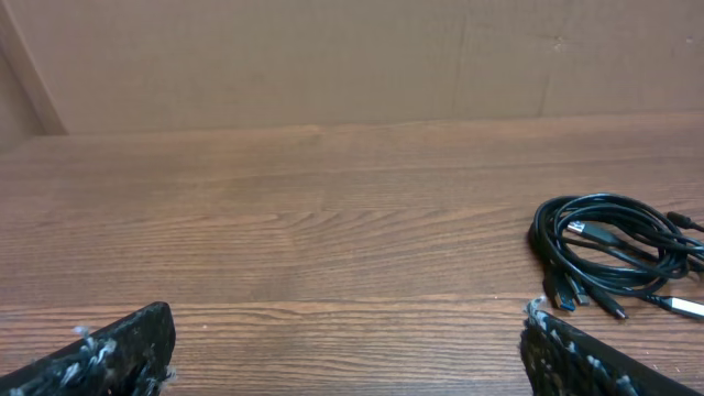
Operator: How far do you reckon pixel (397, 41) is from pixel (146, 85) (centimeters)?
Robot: 40.6 centimeters
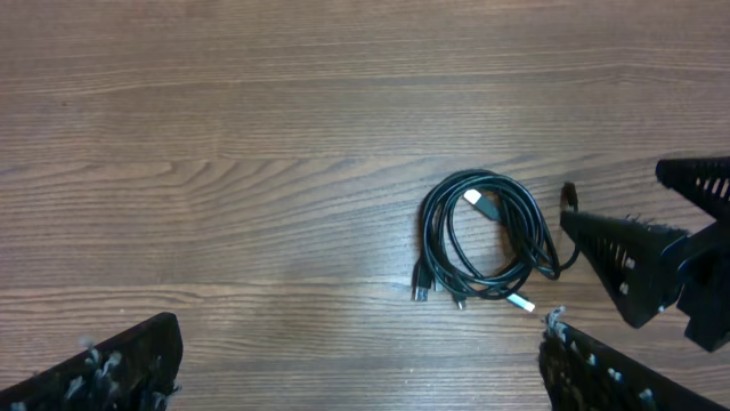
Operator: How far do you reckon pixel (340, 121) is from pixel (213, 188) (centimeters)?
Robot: 14.6 centimeters
